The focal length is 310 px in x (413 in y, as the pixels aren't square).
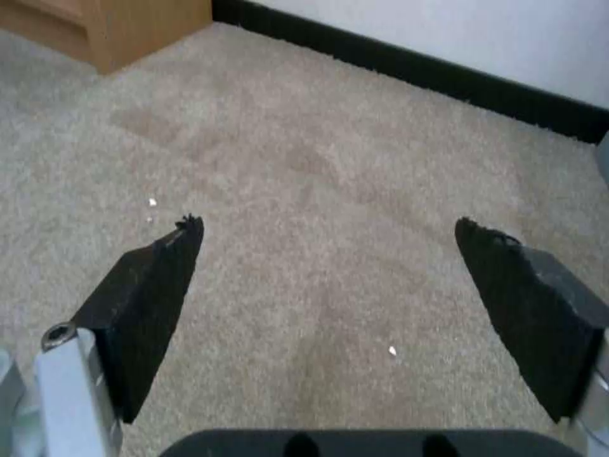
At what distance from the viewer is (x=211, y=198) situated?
1.215ft

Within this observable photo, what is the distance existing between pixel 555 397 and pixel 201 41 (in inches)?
29.26

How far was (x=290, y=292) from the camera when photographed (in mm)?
302

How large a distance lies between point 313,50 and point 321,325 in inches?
21.92

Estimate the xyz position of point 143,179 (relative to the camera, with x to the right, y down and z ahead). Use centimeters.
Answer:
(-19.8, -4.5, 37.8)

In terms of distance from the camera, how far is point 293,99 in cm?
54.8

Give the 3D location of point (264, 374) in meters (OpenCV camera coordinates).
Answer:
(-0.032, 0.089, 0.251)

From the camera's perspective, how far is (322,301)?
0.300 meters

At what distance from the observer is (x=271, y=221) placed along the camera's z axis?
0.358 meters

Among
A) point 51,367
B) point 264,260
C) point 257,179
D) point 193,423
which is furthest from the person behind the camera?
point 257,179

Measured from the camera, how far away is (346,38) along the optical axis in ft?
2.172

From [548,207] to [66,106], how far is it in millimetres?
713

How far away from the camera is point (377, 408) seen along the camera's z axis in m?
0.243

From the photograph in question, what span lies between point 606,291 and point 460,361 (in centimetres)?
22.0

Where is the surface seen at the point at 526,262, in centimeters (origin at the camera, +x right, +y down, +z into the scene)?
(6.4, 0.7, 8.8)

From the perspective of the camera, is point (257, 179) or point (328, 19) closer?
point (257, 179)

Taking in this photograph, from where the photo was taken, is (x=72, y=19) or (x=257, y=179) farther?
(x=72, y=19)

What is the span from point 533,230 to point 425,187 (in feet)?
0.462

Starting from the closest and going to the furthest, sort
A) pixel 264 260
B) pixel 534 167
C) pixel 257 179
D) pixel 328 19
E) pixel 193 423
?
pixel 193 423 → pixel 264 260 → pixel 257 179 → pixel 534 167 → pixel 328 19

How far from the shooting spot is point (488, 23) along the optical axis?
0.552m

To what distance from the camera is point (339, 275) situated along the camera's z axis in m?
0.320

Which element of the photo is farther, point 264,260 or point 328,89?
point 328,89

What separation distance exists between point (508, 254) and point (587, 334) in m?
0.027
